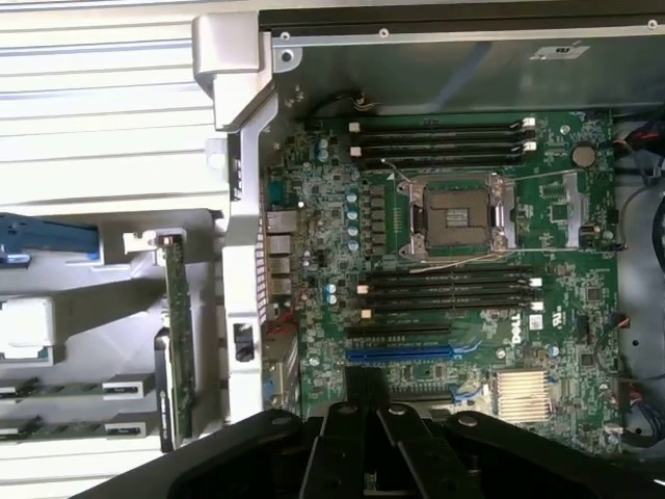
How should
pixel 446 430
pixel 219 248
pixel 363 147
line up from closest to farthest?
1. pixel 446 430
2. pixel 363 147
3. pixel 219 248

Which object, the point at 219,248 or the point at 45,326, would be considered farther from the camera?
the point at 219,248

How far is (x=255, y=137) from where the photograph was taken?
0.22 metres

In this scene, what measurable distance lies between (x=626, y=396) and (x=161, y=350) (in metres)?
0.39

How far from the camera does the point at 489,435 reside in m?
0.10

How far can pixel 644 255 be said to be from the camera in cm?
35.4

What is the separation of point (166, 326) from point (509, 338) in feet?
0.93

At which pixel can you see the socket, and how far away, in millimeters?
(453, 217), 355 millimeters

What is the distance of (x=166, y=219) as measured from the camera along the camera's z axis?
0.37 meters

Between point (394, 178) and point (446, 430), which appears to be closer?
point (446, 430)

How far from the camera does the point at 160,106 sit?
14.91 inches

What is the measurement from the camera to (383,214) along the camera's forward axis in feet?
1.15

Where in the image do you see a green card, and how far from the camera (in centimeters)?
(177, 332), 31.4 centimeters

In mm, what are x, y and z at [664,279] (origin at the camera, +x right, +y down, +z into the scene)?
(292, 22, 355)

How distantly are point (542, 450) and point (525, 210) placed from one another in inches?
12.01

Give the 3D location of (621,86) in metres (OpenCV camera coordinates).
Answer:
(0.216, -0.124, 0.300)

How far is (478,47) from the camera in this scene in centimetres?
22.7

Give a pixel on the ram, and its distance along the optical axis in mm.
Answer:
[73,389], 368 mm

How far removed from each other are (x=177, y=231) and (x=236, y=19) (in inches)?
7.17

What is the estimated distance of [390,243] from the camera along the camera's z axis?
35.7 cm
